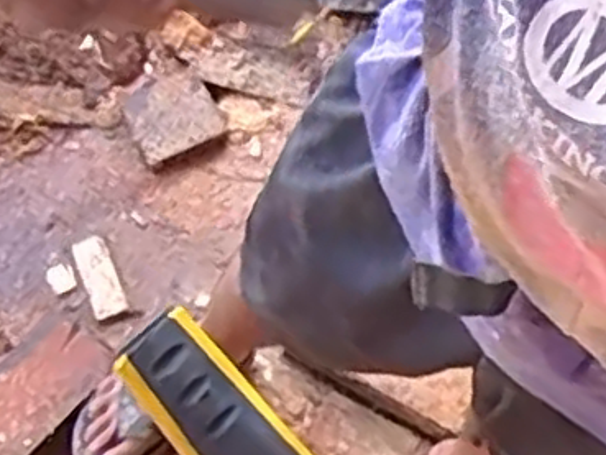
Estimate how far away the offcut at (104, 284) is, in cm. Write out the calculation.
Opposite edges: (84, 239), (115, 319)
Actual size ~ 11.6 cm
Size in pixels = sqrt((115 - 84)**2 + (319 - 239)**2) = 86 px
Focal length ~ 960 px
Depth = focal length * actual size / size in pixels = 960 * 11.6 / 86 = 129.5 cm
